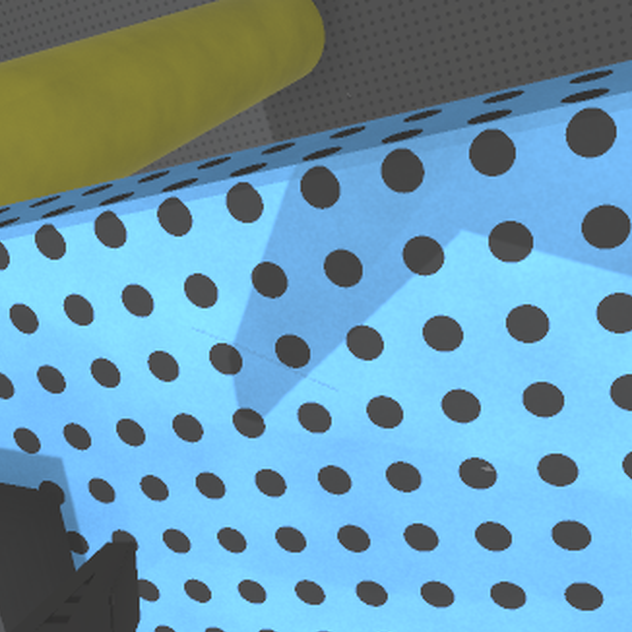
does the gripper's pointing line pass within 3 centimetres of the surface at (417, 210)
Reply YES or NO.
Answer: NO
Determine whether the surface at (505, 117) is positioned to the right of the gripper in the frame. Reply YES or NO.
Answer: YES
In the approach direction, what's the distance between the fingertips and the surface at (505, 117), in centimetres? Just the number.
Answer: 0.6
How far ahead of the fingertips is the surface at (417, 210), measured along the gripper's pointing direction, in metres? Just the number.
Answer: 0.010
